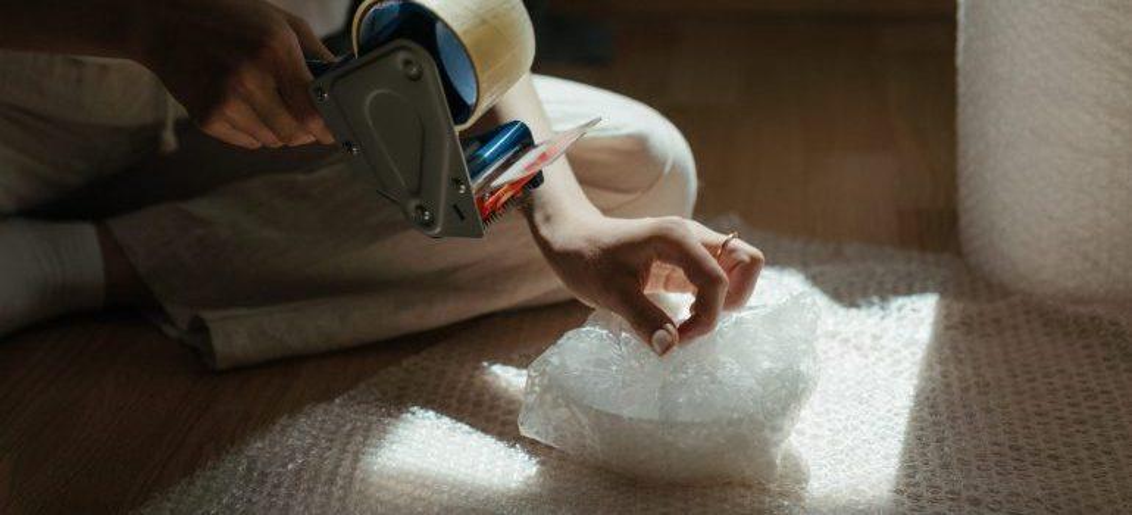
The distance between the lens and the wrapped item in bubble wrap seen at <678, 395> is 1.31 m.
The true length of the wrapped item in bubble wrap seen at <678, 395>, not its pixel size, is 0.18 m.
